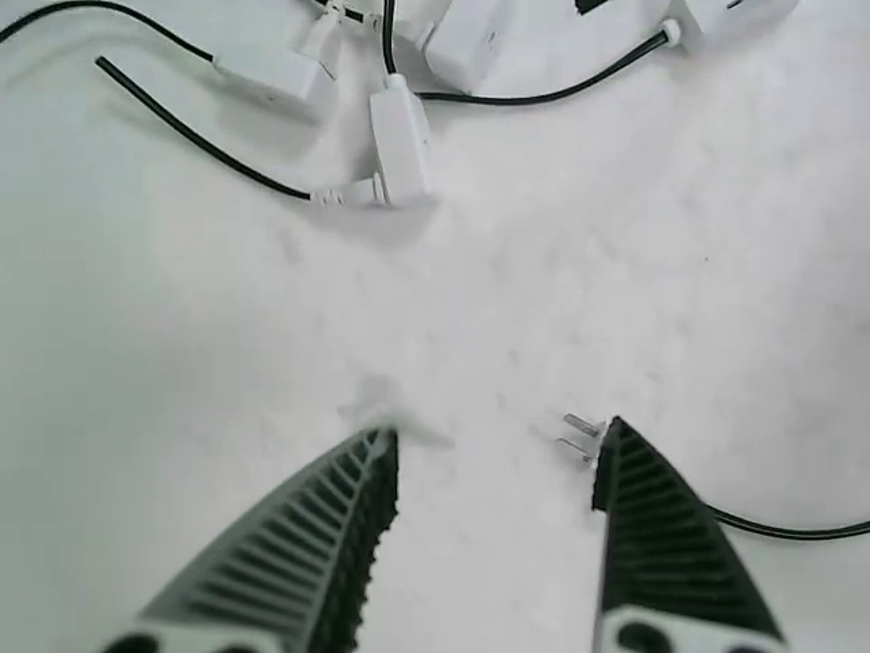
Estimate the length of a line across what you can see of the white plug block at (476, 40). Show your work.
True size: about 2.6 cm
Edge pixels: (440, 22), (497, 51)
Apparent size = sqrt((497 - 440)^2 + (51 - 22)^2) = 64 px
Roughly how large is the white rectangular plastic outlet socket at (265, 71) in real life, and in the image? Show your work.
True size: about 5.2 cm
Edge pixels: (220, 52), (337, 101)
Apparent size = sqrt((337 - 220)^2 + (101 - 52)^2) = 127 px
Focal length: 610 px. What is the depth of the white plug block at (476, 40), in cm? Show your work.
Distance from the camera = focal length * true size / apparent size = 610 * 2.6 / 64 = 24.8 cm
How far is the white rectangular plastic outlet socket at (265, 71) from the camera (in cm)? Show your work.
Distance from the camera = focal length * true size / apparent size = 610 * 5.2 / 127 = 25.0 cm
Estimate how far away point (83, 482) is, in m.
0.292
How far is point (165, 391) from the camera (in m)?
0.286
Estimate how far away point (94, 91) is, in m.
0.286
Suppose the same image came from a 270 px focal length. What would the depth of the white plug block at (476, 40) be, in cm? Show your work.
Distance from the camera = focal length * true size / apparent size = 270 * 2.6 / 64 = 11.0 cm
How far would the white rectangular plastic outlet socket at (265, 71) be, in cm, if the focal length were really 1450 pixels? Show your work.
Distance from the camera = focal length * true size / apparent size = 1450 * 5.2 / 127 = 59.4 cm
